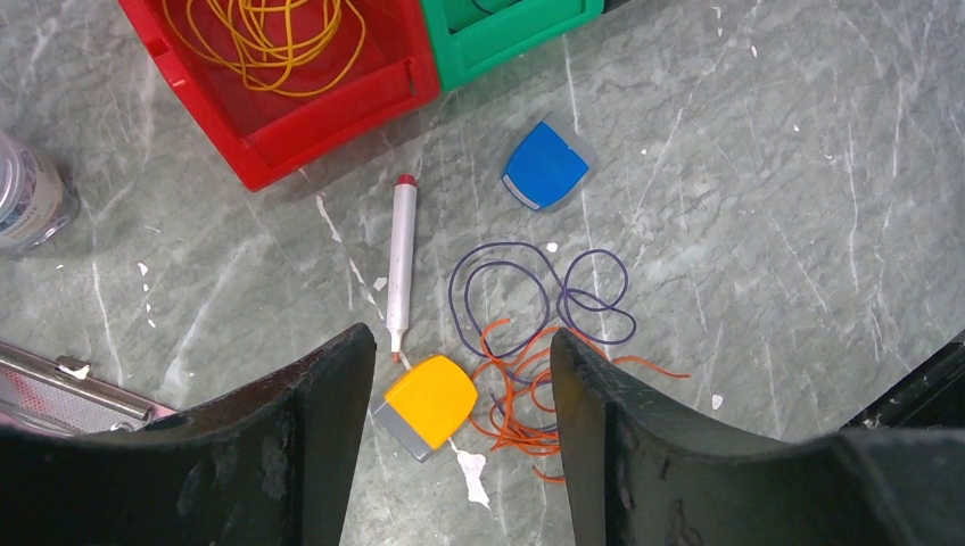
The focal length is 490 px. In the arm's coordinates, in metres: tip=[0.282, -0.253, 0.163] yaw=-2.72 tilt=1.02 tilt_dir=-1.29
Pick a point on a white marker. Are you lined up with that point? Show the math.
White marker: pixel (403, 207)
Going straight down, the gripper lands at: (413, 333)
Gap right in the picture: about -0.008 m
Gap up in the picture: about 0.074 m
Picture right, in the arm's axes = (cos(yaw), sin(yaw)) = (cos(-2.72), sin(-2.72)) = (-0.912, -0.409)
Picture up, in the arm's axes = (-sin(yaw), cos(yaw)) = (0.409, -0.912)
Move = gap right * picture right + gap up * picture up = -0.008 * (-0.912, -0.409) + 0.074 * (0.409, -0.912) = (0.038, -0.064) m
New position = tip + move = (0.282, -0.253) + (0.038, -0.064) = (0.320, -0.317) m
Distance to move = sqrt(0.038^2 + (-0.064)^2) = 0.074 m
Lined up (within 0.02 m)? 0.074 >= 0.02, so no
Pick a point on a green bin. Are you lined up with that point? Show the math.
Green bin: pixel (477, 39)
Going straight down, the gripper lands at: (413, 333)
Gap right in the picture: about 0.026 m
Gap up in the picture: about 0.163 m
Picture right, in the arm's axes = (cos(yaw), sin(yaw)) = (cos(-2.72), sin(-2.72)) = (-0.912, -0.409)
Picture up, in the arm's axes = (-sin(yaw), cos(yaw)) = (0.409, -0.912)
Move = gap right * picture right + gap up * picture up = 0.026 * (-0.912, -0.409) + 0.163 * (0.409, -0.912) = (0.043, -0.159) m
New position = tip + move = (0.282, -0.253) + (0.043, -0.159) = (0.325, -0.412) m
Distance to move = sqrt(0.043^2 + (-0.159)^2) = 0.165 m
Lined up (within 0.02 m)? 0.165 >= 0.02, so no
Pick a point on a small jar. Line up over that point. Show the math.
Small jar: pixel (38, 199)
Going straight down, the gripper lands at: (413, 333)
Gap right in the picture: about -0.183 m
Gap up in the picture: about 0.060 m
Picture right, in the arm's axes = (cos(yaw), sin(yaw)) = (cos(-2.72), sin(-2.72)) = (-0.912, -0.409)
Picture up, in the arm's axes = (-sin(yaw), cos(yaw)) = (0.409, -0.912)
Move = gap right * picture right + gap up * picture up = -0.183 * (-0.912, -0.409) + 0.060 * (0.409, -0.912) = (0.191, 0.020) m
New position = tip + move = (0.282, -0.253) + (0.191, 0.020) = (0.473, -0.233) m
Distance to move = sqrt(0.191^2 + 0.020^2) = 0.192 m
Lined up to begin with (within 0.02 m)? 0.192 >= 0.02, so no
